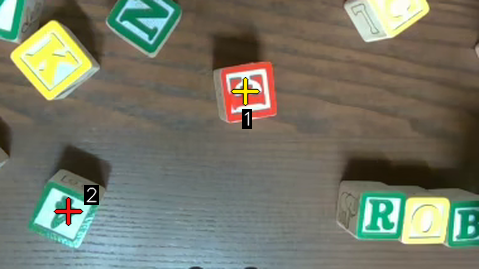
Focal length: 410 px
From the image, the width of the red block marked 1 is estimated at 1.2 inches.
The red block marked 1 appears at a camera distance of 8.9 inches.
